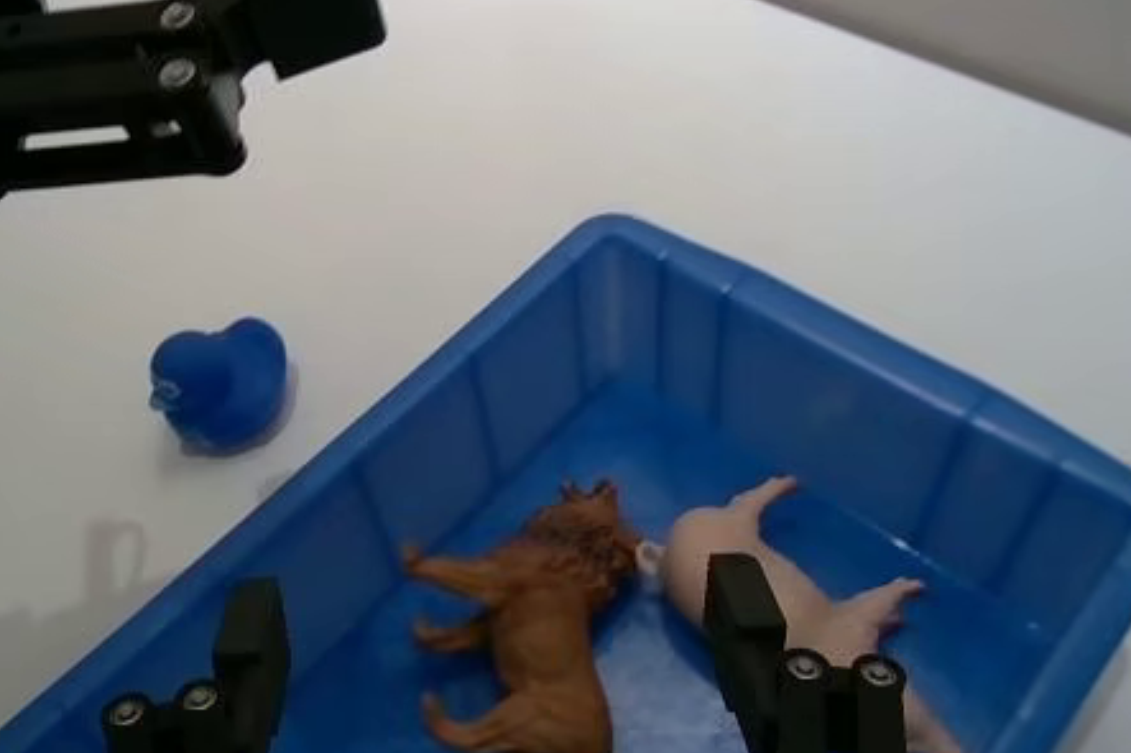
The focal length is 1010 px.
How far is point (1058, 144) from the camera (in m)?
0.411
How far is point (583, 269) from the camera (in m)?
0.319
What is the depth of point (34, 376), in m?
0.411
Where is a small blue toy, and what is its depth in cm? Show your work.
Position in the image: (220, 384)
Endpoints: (152, 405), (287, 376)
Size in the image = sqrt((287 - 152)^2 + (405 - 376)^2) = 138 px
Real size: about 4.8 cm
Depth = focal length * real size / size in the image = 1010 * 4.8 / 138 = 35.1 cm
